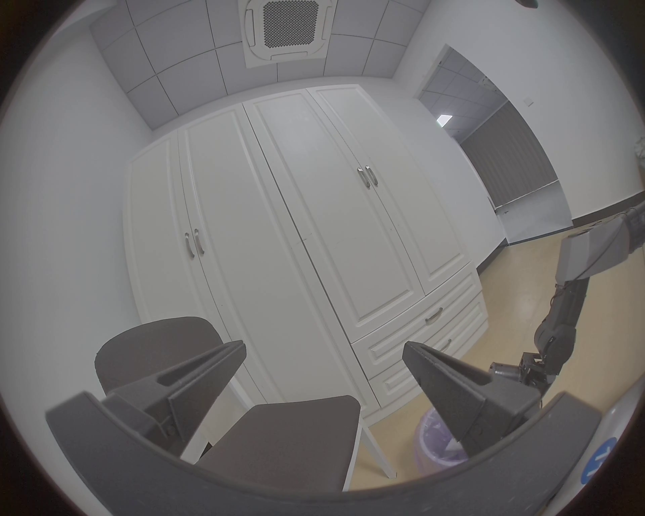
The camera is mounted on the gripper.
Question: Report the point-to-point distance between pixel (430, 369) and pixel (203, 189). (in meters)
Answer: The distance is about 0.872 m.

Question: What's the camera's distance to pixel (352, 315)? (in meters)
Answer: Approximately 0.646 m.

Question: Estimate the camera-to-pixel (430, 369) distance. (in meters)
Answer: 0.062 m from the camera.

